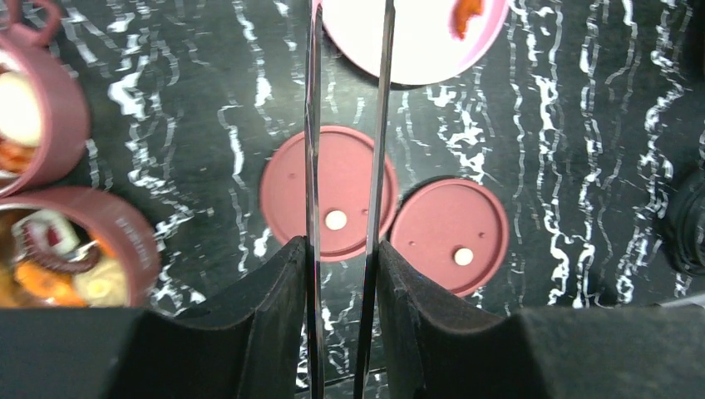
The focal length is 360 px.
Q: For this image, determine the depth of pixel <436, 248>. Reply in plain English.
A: Pixel <436, 248> is at a depth of 16.7 inches.
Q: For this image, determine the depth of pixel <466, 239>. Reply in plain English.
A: Pixel <466, 239> is at a depth of 16.9 inches.
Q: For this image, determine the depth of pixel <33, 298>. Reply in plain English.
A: Pixel <33, 298> is at a depth of 13.4 inches.
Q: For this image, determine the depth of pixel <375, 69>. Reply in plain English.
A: Pixel <375, 69> is at a depth of 13.9 inches.
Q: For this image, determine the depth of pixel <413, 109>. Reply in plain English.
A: Pixel <413, 109> is at a depth of 15.4 inches.
